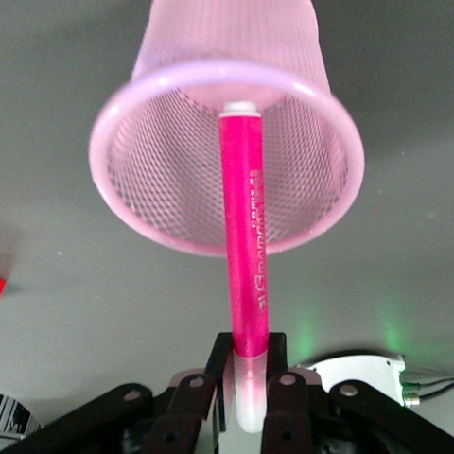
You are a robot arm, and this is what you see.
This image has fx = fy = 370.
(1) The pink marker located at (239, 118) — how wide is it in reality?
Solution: About 1.4 cm across.
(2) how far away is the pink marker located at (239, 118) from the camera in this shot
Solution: Estimated at 12.1 cm.
